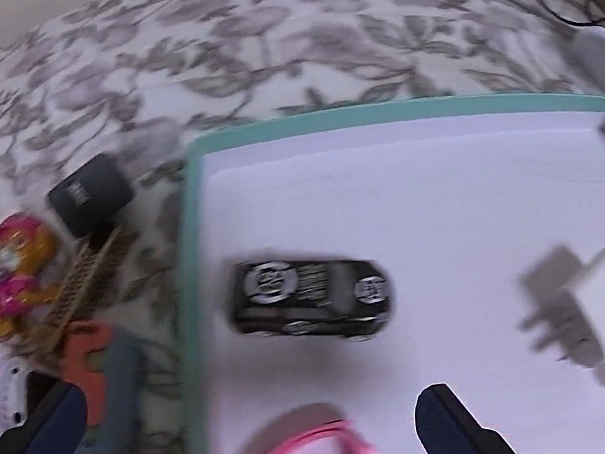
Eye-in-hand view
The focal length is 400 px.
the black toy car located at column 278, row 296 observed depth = 0.16m
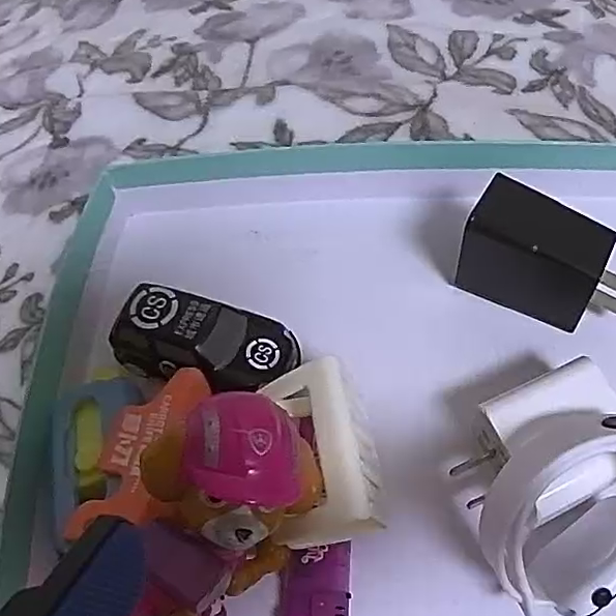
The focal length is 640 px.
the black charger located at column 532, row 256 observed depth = 0.21m
